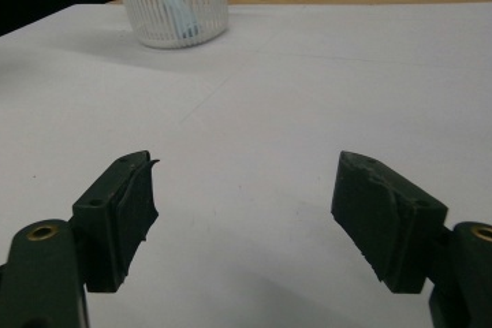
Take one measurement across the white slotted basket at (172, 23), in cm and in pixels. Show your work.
Physical size ≈ 11.5 cm
Edges: (131, 23), (227, 23)
Size in pixels = 227 − 131 = 96 px
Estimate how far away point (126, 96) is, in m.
0.28
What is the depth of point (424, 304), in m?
0.12
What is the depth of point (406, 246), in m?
0.07
